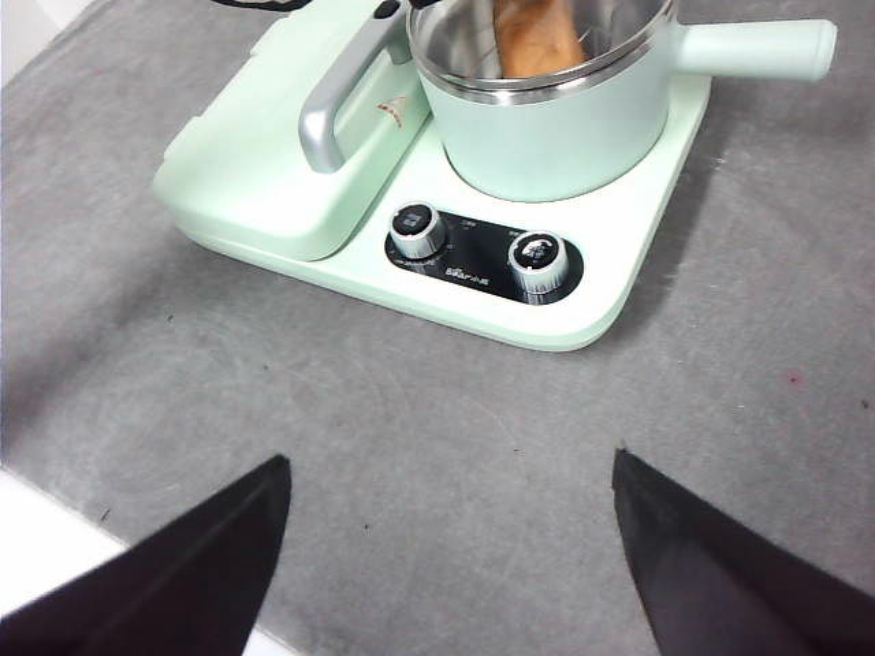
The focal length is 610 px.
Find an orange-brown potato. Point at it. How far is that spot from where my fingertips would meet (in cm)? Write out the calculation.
Where the fingertips would meet: at (453, 474), depth: about 12.3 cm
Orange-brown potato: at (540, 34), depth: about 35.9 cm
Ahead = object depth - fingertip depth = 35.9 - 12.3 = 23.6 cm
Right of the fingertips: about 5.2 cm
Down from the fingertips: about -19.9 cm
Straight-line distance = sqrt(ahead^2 + right^2 + down^2) = sqrt(23.6^2 + 5.2^2 + (-19.9)^2) = 31.3 cm
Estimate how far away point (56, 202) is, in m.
0.627
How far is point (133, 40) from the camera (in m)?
0.762
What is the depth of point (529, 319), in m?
0.362
